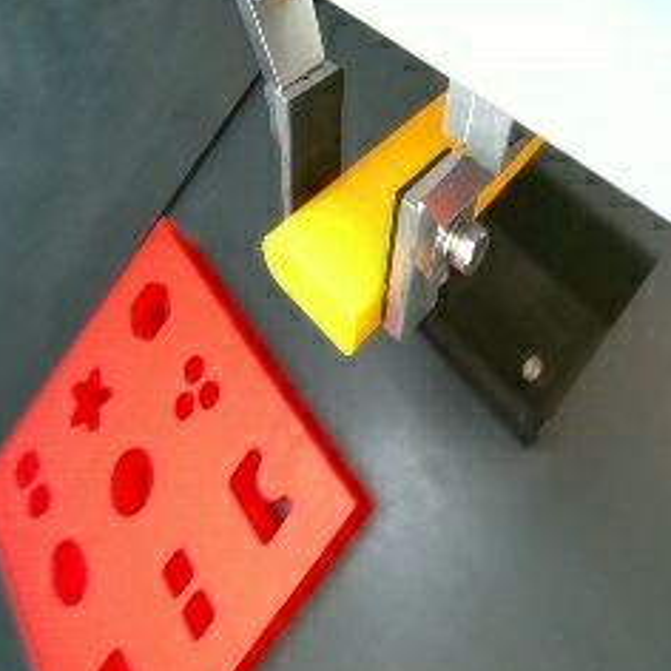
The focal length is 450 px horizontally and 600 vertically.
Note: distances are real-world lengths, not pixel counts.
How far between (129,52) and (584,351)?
0.389m

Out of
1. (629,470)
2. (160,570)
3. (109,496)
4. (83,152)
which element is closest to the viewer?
(629,470)

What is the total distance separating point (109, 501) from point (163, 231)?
15.7 cm

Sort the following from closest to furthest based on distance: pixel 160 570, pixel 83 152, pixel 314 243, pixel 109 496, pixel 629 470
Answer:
pixel 314 243, pixel 629 470, pixel 160 570, pixel 109 496, pixel 83 152

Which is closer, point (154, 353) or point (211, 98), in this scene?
point (154, 353)

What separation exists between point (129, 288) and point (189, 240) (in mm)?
73

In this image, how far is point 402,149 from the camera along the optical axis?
178 mm

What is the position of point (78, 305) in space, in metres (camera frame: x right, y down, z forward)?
(-0.238, -0.021, 0.405)

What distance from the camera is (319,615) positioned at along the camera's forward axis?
30.1 centimetres

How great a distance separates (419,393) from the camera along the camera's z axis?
31.2 centimetres

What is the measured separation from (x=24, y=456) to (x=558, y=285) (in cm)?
41.0

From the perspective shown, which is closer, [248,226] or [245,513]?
[245,513]

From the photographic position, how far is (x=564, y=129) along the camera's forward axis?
0.223 feet

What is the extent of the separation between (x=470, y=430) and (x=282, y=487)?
4.98 inches

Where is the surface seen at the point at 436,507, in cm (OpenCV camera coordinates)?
(6.7, 8.5, 29.3)

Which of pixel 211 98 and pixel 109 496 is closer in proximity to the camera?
pixel 109 496

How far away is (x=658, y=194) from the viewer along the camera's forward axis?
2.45 inches

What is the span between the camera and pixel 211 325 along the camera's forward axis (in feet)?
1.037

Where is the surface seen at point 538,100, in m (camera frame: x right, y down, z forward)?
(0.031, -0.027, 0.069)

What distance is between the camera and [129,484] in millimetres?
325

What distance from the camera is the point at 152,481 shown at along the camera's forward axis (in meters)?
0.337

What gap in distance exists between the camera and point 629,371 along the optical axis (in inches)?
10.83

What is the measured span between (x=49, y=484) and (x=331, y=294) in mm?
307
